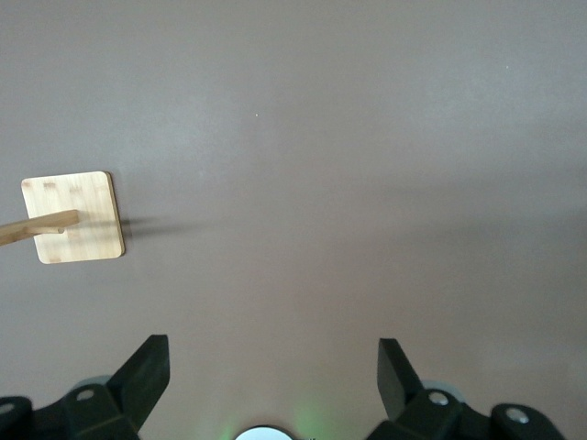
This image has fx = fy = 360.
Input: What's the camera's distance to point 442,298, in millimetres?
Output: 671
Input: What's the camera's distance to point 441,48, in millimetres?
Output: 585
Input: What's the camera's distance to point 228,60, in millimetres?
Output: 595
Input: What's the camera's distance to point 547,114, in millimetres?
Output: 603
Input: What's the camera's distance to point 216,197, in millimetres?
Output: 642
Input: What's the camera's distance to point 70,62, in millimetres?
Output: 601
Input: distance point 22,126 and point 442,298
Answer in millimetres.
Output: 825
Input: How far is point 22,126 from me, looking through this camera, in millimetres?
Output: 623
